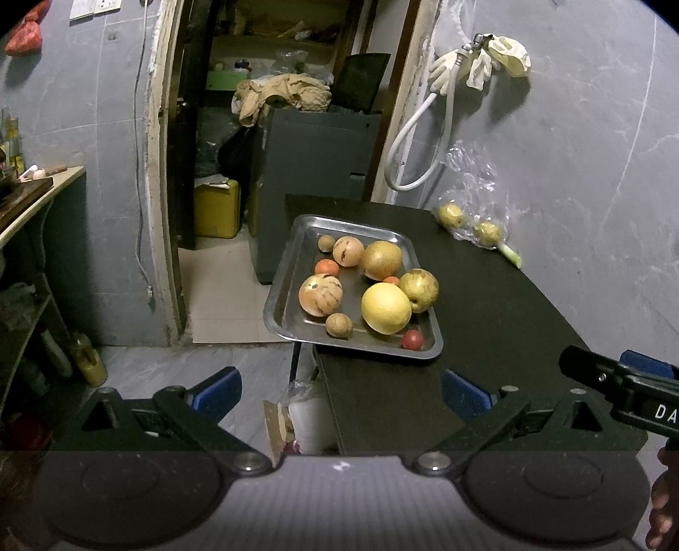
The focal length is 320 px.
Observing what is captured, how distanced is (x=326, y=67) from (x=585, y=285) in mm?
2031

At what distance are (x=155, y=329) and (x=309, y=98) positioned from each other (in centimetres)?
127.4

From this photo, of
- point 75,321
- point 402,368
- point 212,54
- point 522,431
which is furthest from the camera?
point 212,54

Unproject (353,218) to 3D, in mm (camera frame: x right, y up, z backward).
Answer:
(21, 151, -619)

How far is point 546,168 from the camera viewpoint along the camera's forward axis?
52.1 cm

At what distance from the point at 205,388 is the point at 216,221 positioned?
6.099ft

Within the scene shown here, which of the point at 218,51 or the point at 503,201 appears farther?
the point at 218,51

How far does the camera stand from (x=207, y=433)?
68 mm

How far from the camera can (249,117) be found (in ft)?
4.578

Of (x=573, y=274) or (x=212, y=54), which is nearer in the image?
(x=573, y=274)

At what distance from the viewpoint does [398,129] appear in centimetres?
87.0

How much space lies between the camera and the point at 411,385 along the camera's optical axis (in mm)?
313

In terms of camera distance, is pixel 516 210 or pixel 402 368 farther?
pixel 516 210

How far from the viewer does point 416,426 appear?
0.898 ft

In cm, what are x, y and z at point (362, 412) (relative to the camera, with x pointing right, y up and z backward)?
(1.8, -11.1, -27.6)

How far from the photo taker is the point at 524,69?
0.465m

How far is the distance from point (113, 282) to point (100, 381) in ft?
1.286

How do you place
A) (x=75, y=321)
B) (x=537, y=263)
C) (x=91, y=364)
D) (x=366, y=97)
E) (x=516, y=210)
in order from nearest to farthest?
(x=537, y=263) → (x=516, y=210) → (x=91, y=364) → (x=75, y=321) → (x=366, y=97)

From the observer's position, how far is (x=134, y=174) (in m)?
0.720

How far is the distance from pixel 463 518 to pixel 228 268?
68.03 inches

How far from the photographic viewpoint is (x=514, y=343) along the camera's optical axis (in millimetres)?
403

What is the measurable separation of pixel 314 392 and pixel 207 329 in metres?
0.690

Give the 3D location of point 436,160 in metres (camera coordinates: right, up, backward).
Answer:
(0.277, 0.393, -0.841)
